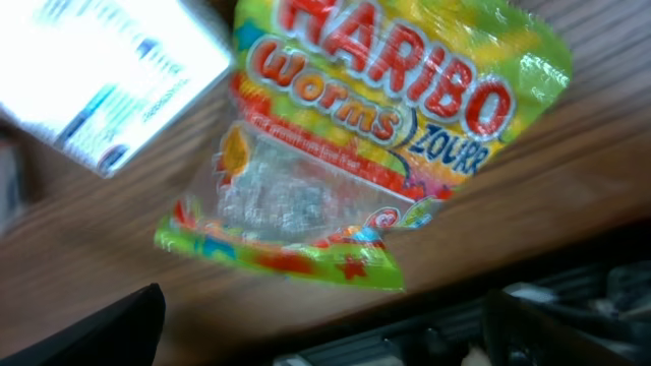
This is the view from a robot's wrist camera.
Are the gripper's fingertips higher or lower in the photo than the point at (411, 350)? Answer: Higher.
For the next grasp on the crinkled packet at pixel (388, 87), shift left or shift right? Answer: Right.
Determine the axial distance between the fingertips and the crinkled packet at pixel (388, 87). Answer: 6.3 cm.
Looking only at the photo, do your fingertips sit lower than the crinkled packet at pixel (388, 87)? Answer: Yes.
